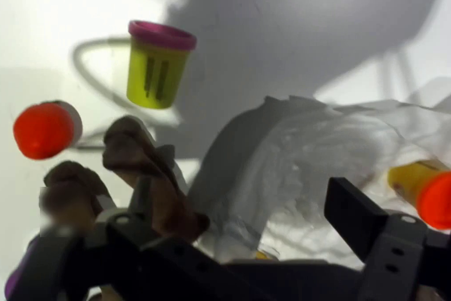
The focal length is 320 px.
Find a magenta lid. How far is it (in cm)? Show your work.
Pixel: (163, 36)
Opposite edges: (128, 28), (196, 42)
Span in the image = √((196 − 128)² + (42 − 28)²) = 69 px
Real span ≈ 5.1 cm
Depth = focal length × real span / span in the image = 320 × 5.1 / 69 = 23.7 cm
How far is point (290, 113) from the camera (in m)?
0.29
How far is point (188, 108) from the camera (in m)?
0.29
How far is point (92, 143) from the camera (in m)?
0.29
